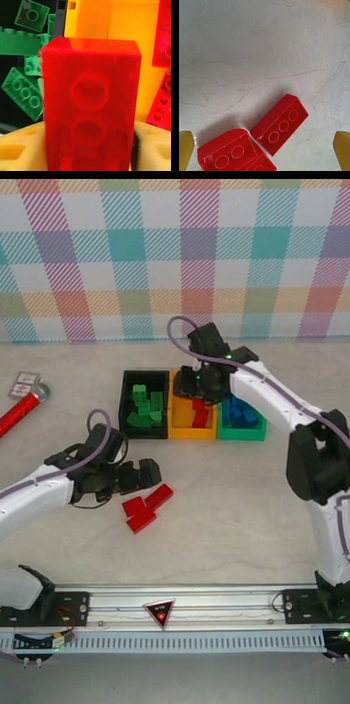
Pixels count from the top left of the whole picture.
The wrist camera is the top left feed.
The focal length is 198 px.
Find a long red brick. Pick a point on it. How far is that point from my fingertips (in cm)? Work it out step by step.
Where the fingertips would meet: pixel (90, 131), depth ~ 9.3 cm
Long red brick: pixel (89, 107), depth ~ 6.8 cm
Forward = object depth - fingertip depth = 6.8 - 9.3 = -2.5 cm
Right of the fingertips ~ -0.1 cm
Down from the fingertips ~ -1.8 cm
Total distance = sqrt(forward**2 + right**2 + down**2) = sqrt((-2.5)**2 + (-0.1)**2 + (-1.8)**2) = 3.1 cm
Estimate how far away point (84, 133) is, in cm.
7.1
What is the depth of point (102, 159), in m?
0.07
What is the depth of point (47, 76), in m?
0.07
